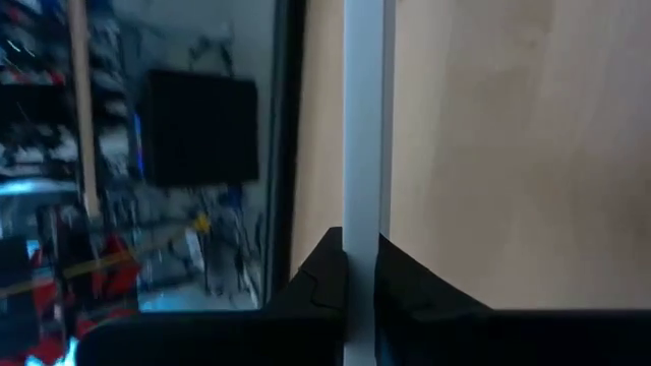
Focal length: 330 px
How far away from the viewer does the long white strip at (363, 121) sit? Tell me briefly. Maybe 7.5 cm.
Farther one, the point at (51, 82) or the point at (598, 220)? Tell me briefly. The point at (51, 82), by depth.
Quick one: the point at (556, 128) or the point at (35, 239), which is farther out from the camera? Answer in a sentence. That would be the point at (35, 239).
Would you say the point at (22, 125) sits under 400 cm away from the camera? yep
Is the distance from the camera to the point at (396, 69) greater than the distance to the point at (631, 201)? yep
